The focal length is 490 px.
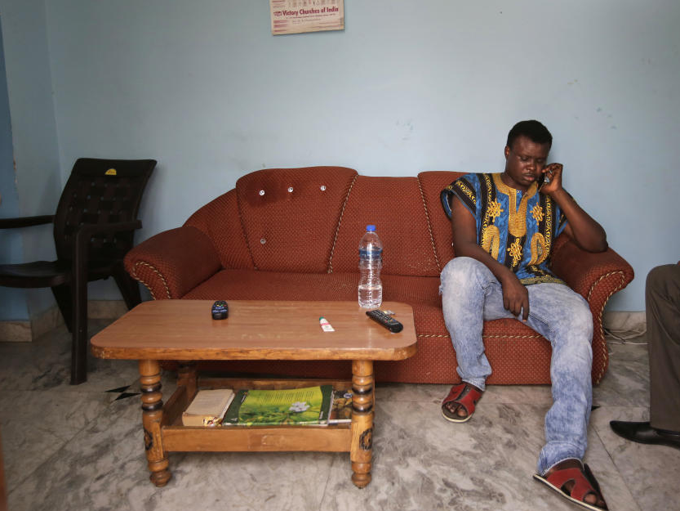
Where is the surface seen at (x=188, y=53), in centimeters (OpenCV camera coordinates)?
(-83, -111, 273)

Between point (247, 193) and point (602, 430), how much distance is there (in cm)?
194

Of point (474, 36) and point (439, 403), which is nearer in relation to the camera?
point (439, 403)

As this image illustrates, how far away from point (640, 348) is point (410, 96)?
1.77 m

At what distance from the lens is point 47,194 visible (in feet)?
9.36

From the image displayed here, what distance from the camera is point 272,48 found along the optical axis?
2.68m

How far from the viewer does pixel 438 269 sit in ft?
7.95

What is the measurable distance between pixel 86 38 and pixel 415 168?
6.47 feet

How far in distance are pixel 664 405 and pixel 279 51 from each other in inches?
94.0

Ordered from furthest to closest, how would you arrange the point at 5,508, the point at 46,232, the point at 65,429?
the point at 46,232 > the point at 65,429 > the point at 5,508

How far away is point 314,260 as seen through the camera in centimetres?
248

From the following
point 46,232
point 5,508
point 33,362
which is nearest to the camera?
point 5,508

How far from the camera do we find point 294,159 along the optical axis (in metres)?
2.78

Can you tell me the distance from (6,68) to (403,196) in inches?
83.0

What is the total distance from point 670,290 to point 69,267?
2499 millimetres

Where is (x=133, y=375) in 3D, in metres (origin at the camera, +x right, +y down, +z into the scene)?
(-0.92, 0.54, 2.23)

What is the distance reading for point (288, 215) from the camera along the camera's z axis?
8.38 feet

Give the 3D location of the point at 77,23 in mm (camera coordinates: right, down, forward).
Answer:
(-1453, -1288, 2780)

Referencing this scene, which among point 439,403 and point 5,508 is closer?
point 5,508

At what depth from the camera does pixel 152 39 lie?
2.74 m

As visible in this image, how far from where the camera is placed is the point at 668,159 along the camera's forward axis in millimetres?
2513

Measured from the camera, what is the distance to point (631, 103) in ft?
8.16

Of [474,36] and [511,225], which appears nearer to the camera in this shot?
[511,225]
